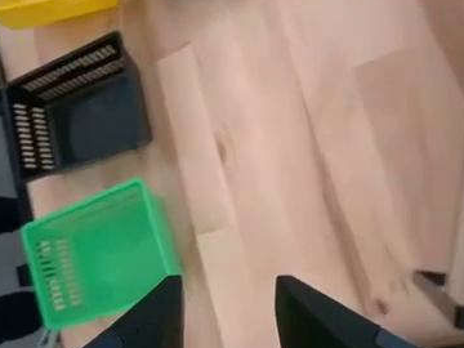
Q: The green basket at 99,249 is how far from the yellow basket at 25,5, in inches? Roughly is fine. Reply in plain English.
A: Straight-line distance, the yellow basket at 25,5 to the green basket at 99,249: 11 inches.
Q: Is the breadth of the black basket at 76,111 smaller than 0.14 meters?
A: yep
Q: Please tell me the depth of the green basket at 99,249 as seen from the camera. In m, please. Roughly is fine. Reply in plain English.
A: The camera sees the green basket at 99,249 at a depth of 0.46 meters.
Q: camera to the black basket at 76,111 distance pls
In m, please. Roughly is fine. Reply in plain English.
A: From where the picture was taken, the black basket at 76,111 is about 0.48 meters away.
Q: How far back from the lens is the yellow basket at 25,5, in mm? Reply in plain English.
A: The estimated depth of the yellow basket at 25,5 from the camera is 444 millimeters.
